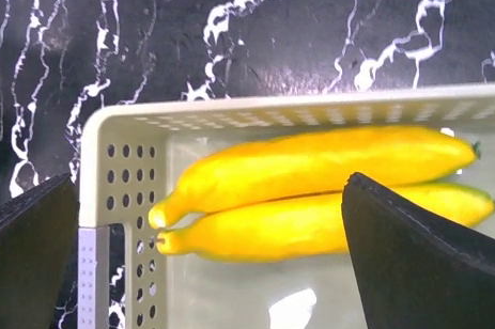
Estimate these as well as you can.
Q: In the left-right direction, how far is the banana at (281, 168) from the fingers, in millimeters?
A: 39 mm to the right
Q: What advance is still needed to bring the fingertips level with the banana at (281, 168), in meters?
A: 0.06 m
